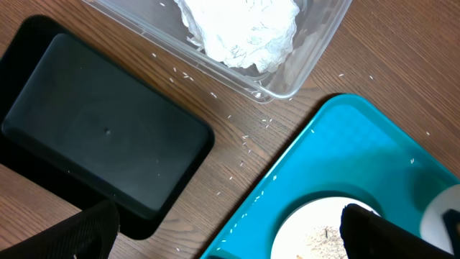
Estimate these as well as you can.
> Quick sanity check: is the tray located at (352,157) closer than 23 cm to the end effector tips?
No.
